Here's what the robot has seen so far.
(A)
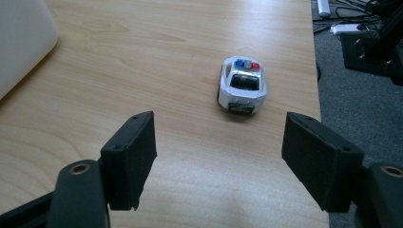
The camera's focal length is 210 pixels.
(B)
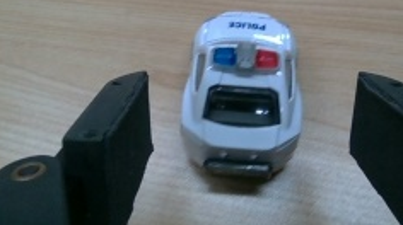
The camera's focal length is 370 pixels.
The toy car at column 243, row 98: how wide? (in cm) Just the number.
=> 3.9
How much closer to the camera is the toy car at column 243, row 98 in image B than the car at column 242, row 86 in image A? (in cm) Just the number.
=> 5.7
